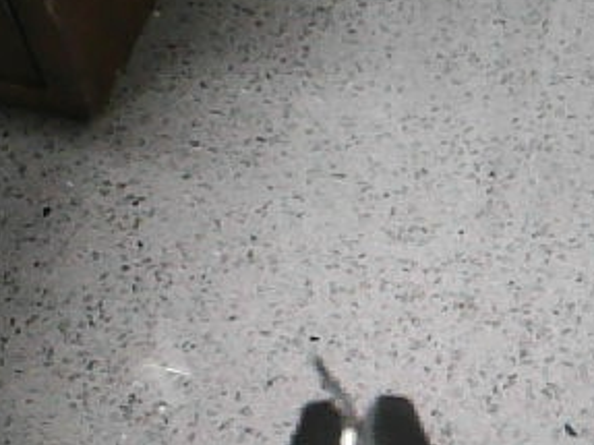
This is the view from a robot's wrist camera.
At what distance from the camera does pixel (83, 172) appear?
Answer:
Pixel (83, 172) sits about 31.5 cm away.
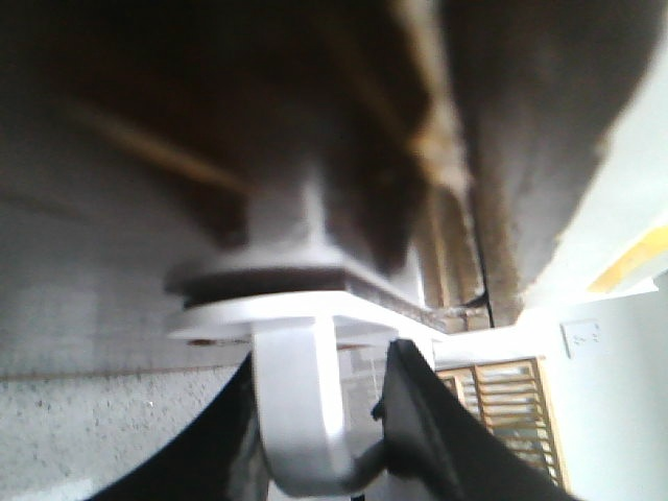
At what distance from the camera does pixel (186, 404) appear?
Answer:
Pixel (186, 404) sits about 34.2 cm away.
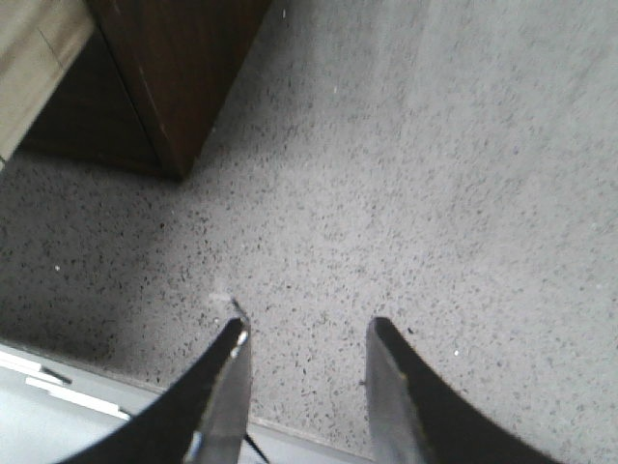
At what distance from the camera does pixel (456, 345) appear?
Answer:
Pixel (456, 345) sits about 25.8 cm away.
